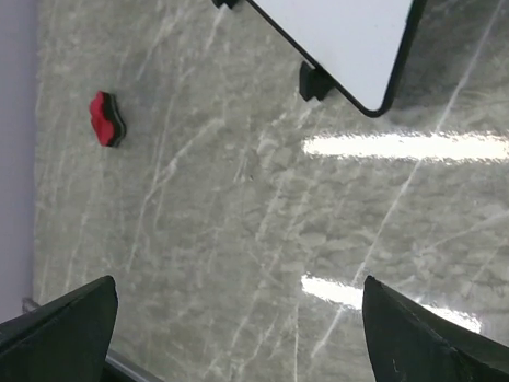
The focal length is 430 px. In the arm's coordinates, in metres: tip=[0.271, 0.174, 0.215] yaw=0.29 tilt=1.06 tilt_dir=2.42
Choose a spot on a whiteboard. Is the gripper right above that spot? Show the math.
Whiteboard: at (345, 20)
Where the gripper would land: (449, 252)
Gap right in the picture ≈ -0.047 m
Gap up in the picture ≈ 0.153 m
Picture right, in the arm's axes = (cos(yaw), sin(yaw)) = (cos(0.29), sin(0.29)) = (0.958, 0.286)
Picture up, in the arm's axes = (-sin(yaw), cos(yaw)) = (-0.286, 0.958)
Move = gap right × picture right + gap up × picture up = -0.047 × (0.958, 0.286) + 0.153 × (-0.286, 0.958) = (-0.089, 0.133) m
New position = tip + move = (0.271, 0.174) + (-0.089, 0.133) = (0.182, 0.307) m
Length of the move = √((-0.089)² + 0.133²) = 0.160 m
Lined up (within 0.02 m)? 0.160 ≥ 0.02, so no
